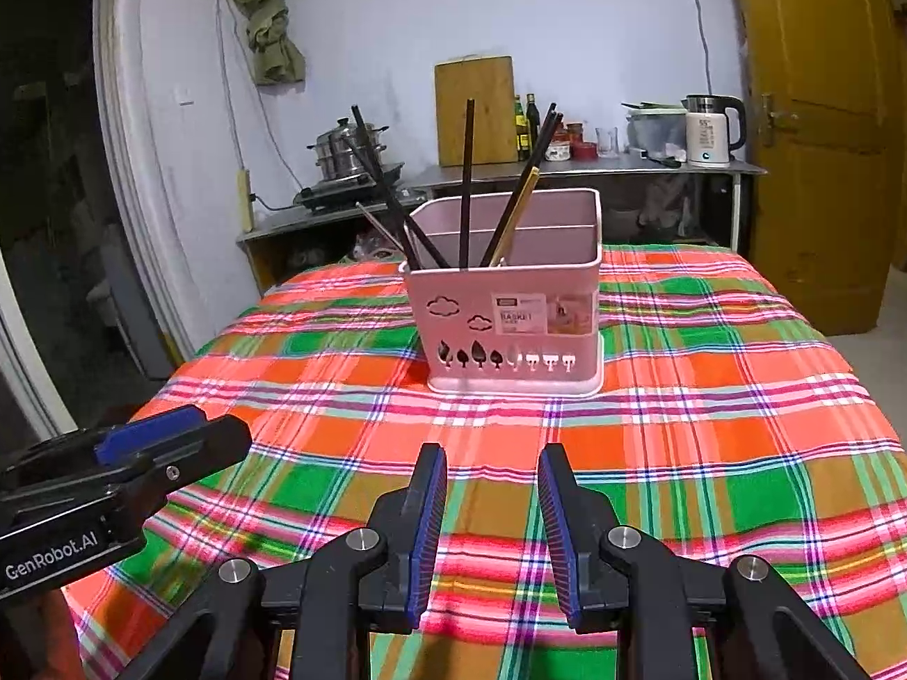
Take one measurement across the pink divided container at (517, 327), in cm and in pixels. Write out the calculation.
True size ≈ 13.5 cm
Edge pixels: (408, 294), (598, 292)
Size in the image = √((598 - 408)² + (294 - 292)²) = 190 px
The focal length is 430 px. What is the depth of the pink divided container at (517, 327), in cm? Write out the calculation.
Depth = focal length × true size / size in the image = 430 × 13.5 / 190 = 30.6 cm
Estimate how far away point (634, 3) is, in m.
1.18
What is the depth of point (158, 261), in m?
1.04
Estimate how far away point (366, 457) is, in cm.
29.4
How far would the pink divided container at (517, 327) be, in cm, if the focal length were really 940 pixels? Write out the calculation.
Depth = focal length × true size / size in the image = 940 × 13.5 / 190 = 66.8 cm
